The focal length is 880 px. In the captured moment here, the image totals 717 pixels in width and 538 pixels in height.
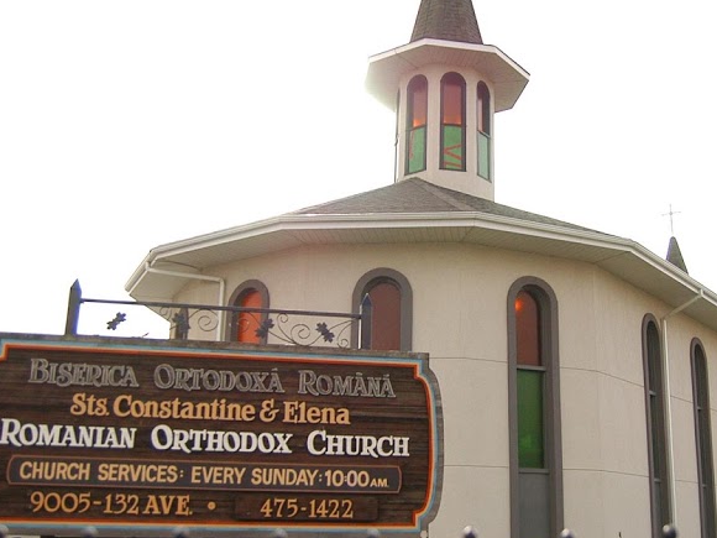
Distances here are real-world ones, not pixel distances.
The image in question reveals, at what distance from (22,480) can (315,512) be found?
92.4 inches

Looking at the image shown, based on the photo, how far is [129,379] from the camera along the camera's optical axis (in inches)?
303

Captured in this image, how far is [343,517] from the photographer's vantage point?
757 cm

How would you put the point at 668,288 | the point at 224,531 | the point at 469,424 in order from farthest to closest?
the point at 668,288, the point at 469,424, the point at 224,531

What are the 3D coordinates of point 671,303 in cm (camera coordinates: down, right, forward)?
(77, 690, 1866)

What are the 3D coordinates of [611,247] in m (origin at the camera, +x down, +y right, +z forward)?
(-0.37, 4.47, 15.11)

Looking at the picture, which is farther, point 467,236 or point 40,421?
point 467,236

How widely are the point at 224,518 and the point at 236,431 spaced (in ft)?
2.36

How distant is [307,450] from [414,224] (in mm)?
7256

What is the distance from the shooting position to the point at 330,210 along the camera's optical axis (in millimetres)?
16146

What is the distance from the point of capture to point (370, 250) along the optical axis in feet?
50.1

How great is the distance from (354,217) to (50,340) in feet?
23.5

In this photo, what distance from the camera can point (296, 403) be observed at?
7743 mm

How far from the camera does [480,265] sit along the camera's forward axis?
596 inches

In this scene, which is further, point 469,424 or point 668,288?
point 668,288

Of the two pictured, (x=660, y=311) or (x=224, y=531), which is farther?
(x=660, y=311)

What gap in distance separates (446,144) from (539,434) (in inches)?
294

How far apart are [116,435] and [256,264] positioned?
28.9 feet

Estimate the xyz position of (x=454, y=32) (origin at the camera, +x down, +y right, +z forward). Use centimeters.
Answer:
(-570, 232, 2094)

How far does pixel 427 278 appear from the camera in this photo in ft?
49.2

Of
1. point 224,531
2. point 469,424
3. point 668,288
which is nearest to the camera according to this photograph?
point 224,531

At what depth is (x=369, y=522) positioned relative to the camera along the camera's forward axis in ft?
24.8

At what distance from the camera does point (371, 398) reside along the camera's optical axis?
7811 millimetres
